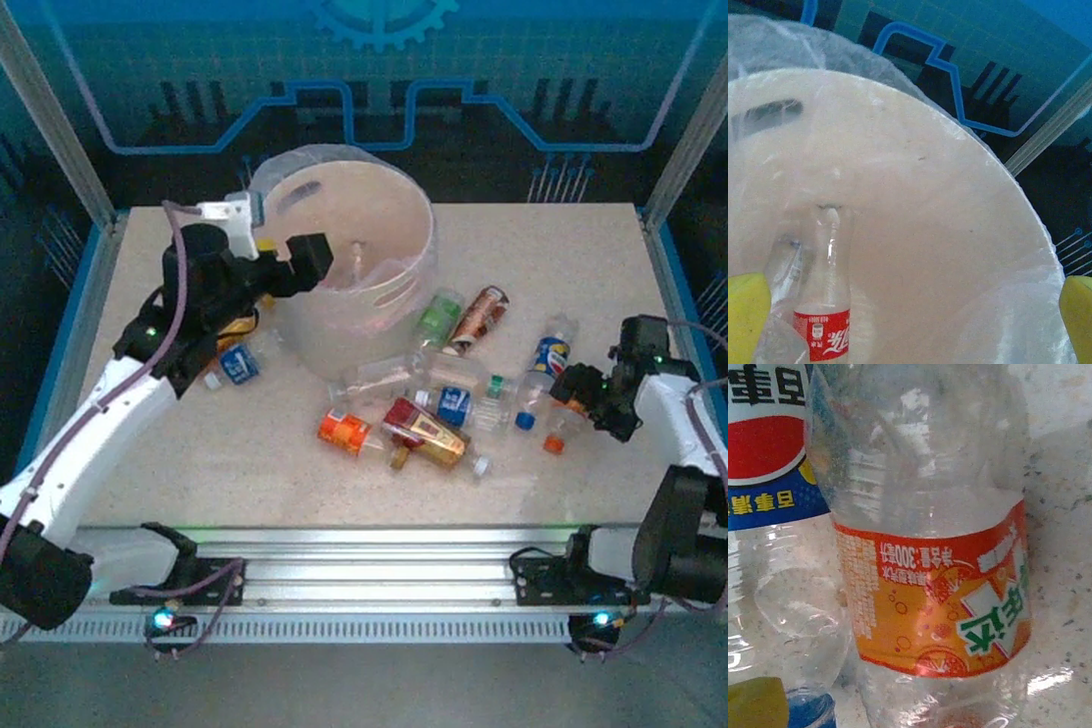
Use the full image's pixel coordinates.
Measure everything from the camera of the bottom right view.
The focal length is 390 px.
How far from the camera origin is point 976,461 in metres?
0.087

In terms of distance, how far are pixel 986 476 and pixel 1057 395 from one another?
5.5 centimetres

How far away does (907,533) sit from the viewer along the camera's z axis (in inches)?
3.58

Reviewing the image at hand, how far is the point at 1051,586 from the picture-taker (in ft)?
0.448

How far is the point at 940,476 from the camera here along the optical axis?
0.282ft

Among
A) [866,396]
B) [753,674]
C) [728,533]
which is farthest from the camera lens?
[753,674]

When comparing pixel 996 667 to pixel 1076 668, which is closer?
pixel 996 667

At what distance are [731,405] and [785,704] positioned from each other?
78mm

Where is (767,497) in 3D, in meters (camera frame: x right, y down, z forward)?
(-0.040, -0.014, 0.113)

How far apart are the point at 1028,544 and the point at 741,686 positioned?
0.100 m

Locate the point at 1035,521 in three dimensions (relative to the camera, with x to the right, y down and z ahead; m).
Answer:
(0.045, -0.009, 0.134)

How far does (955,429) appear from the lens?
84 mm

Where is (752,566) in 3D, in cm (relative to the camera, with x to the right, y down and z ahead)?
(-4.7, 0.6, 11.8)

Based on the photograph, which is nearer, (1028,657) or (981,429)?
(981,429)

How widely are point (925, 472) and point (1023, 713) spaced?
0.376 ft

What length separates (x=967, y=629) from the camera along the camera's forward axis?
96 millimetres

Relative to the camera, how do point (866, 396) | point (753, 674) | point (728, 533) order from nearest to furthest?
point (866, 396), point (728, 533), point (753, 674)

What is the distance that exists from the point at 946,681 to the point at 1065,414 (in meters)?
0.092

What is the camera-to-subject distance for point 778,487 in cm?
11.4

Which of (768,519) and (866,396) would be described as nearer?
(866,396)

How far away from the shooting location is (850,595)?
11.2cm

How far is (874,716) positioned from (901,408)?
0.091 meters

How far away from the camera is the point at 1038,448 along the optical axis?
12.8 centimetres
